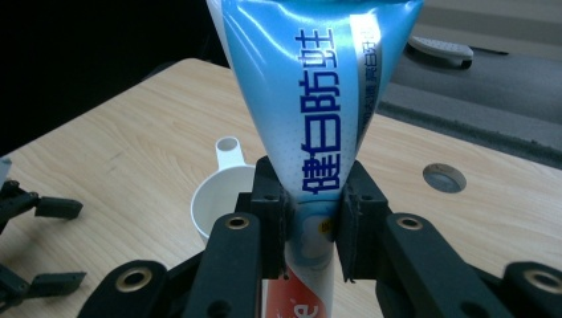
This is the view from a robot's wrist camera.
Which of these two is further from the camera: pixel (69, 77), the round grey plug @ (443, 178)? Pixel (69, 77).
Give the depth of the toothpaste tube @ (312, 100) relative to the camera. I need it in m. 0.071 meters.
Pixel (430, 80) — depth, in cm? 167.6 centimeters.
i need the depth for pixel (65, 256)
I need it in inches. 12.3 inches.
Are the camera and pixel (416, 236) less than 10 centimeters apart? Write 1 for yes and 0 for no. 1
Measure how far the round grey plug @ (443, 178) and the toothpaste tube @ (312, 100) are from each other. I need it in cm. 35.8 centimeters.
